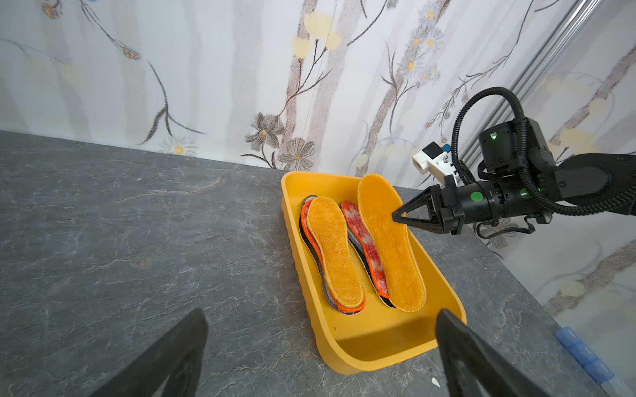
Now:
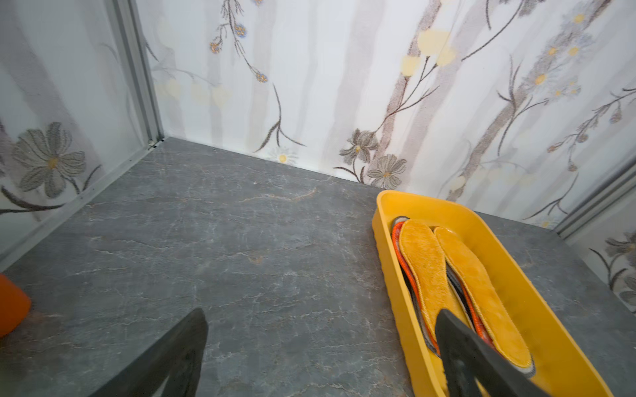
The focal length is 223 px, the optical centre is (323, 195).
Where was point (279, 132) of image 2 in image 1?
[168, 119]
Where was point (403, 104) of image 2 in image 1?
[302, 87]
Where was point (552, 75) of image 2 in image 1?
[419, 62]
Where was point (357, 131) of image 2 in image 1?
[260, 115]
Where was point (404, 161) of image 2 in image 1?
[312, 143]
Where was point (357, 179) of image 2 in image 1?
[268, 165]
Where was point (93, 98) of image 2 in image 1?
out of view
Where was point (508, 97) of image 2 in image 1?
[390, 81]
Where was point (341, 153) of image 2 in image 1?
[247, 139]
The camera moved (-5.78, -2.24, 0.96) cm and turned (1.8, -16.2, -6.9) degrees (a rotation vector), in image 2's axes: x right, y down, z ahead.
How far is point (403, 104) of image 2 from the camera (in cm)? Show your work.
Same point in image 1: (302, 87)
Lens distortion: small, but non-square pixels can throw off triangulation
Depth ~ 50.9 cm
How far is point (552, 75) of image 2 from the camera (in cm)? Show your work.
Same point in image 1: (419, 62)
Lens distortion: small, but non-square pixels can throw off triangulation
Depth ~ 47.0 cm
